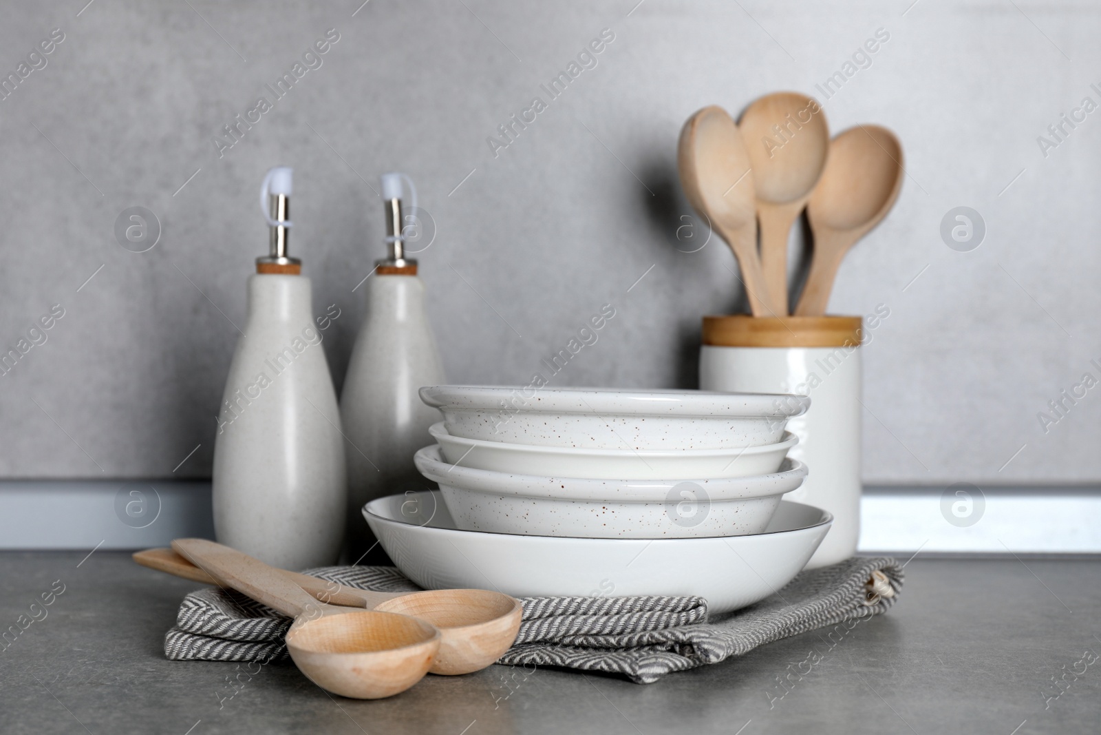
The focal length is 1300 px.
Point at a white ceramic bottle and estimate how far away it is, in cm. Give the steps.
Pixel: (280, 419)
Endpoints: (276, 171), (283, 567)
Apparent span = sqrt((283 - 276)^2 + (567 - 171)^2) = 396 px
True span ≈ 21.0 cm
Distance from the camera = focal length * true span / apparent span = 1300 * 21.0 / 396 = 68.9 cm
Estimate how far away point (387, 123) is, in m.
0.819
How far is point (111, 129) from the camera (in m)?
0.817
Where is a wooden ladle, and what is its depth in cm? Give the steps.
Pixel: (444, 608)
Endpoints: (137, 552), (513, 635)
Apparent span = sqrt((513 - 137)^2 + (635 - 552)^2) = 385 px
True span ≈ 16.7 cm
Distance from the camera = focal length * true span / apparent span = 1300 * 16.7 / 385 = 56.4 cm
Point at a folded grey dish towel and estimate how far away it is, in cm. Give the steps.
Pixel: (577, 623)
Endpoints: (164, 639), (896, 595)
Apparent span = sqrt((896 - 164)^2 + (639 - 595)^2) = 733 px
True span ≈ 32.0 cm
Distance from the camera = focal length * true span / apparent span = 1300 * 32.0 / 733 = 56.8 cm
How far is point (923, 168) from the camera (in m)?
0.823
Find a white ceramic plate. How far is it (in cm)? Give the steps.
Pixel: (594, 558)
Endpoints: (383, 547), (803, 564)
Apparent span = sqrt((803 - 383)^2 + (564 - 547)^2) = 420 px
True span ≈ 18.5 cm
Distance from the camera = focal length * true span / apparent span = 1300 * 18.5 / 420 = 57.3 cm
